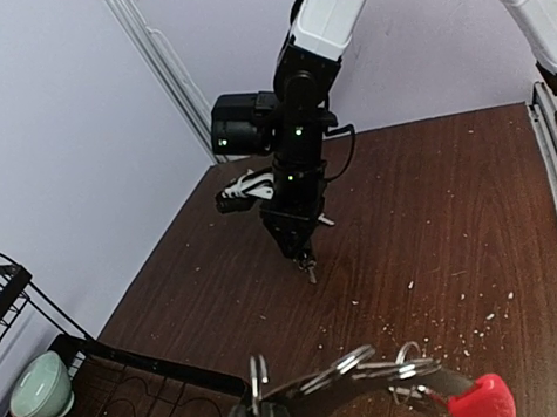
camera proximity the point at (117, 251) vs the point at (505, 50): The point at (505, 50)
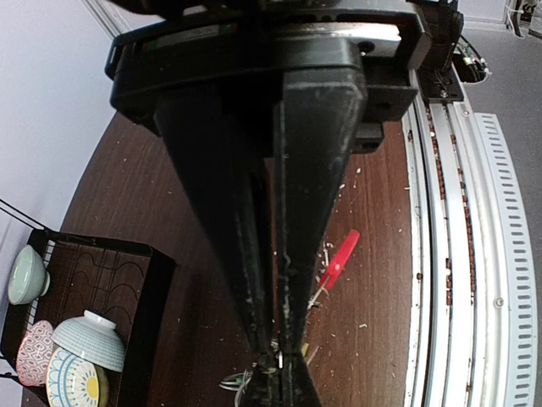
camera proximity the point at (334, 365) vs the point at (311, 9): The point at (311, 9)
